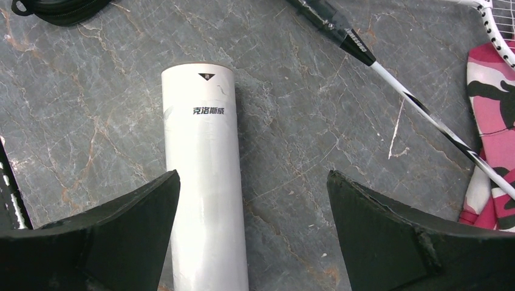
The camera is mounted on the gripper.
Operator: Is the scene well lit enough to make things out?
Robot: Yes, the light is fairly even and the main items are easy to see.
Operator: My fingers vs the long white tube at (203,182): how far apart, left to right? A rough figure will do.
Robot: The left/right gap between the gripper fingers and the long white tube at (203,182) measures 4 cm to the left.
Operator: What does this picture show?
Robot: Two dark gripper fingers reach over a grey, marbled surface holding a white cylinder with black Chinese characters, parts of what look like rackets, a pink, black and white patterned cloth, and a dark coiled item at the top left.
